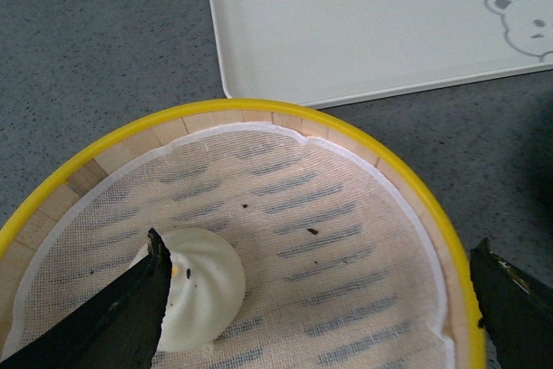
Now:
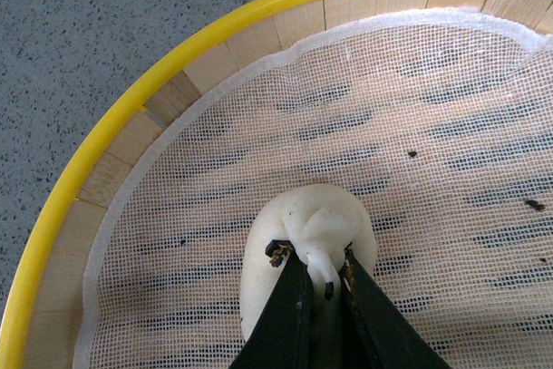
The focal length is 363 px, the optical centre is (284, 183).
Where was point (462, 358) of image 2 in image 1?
[269, 325]
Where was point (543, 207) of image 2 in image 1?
[317, 232]
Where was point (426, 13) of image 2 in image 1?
[246, 124]
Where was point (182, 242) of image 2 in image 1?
[92, 273]
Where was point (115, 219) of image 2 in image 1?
[42, 257]
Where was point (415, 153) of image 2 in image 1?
[246, 205]
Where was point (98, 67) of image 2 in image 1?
[30, 156]
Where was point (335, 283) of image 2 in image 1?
moved
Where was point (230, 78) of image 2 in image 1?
[128, 163]
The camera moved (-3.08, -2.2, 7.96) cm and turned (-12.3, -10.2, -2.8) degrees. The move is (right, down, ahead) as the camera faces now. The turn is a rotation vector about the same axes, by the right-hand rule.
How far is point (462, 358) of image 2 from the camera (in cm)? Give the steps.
In image 1: (269, 325)
Lens distortion: small
Corrected for the turn = (269, 325) rotated by (12.3, 10.2, 2.8) degrees = (328, 242)
Disparity in x = 328 − 462 = -134 px
Pixels from centre = 328 − 284 = 44 px
Depth = (focal length × move right − pixels from centre × move ahead) / disparity = (363 × (-3.08) − 44 × 7.96) / (-134) = (-1118.04 − 350.24) / (-134) = -1468.28 / (-134) = 11.0 cm
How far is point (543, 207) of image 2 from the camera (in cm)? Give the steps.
In image 1: (317, 232)
Lens distortion: small
Corrected for the turn = (317, 232) rotated by (12.3, 10.2, 2.8) degrees = (383, 157)
Disparity in x = 383 − 543 = -160 px
Pixels from centre = 383 − 284 = 99 px
Depth = (focal length × move right − pixels from centre × move ahead) / disparity = (363 × (-3.08) − 99 × 7.96) / (-160) = (-1118.04 − 788.04) / (-160) = -1906.08 / (-160) = 11.9 cm
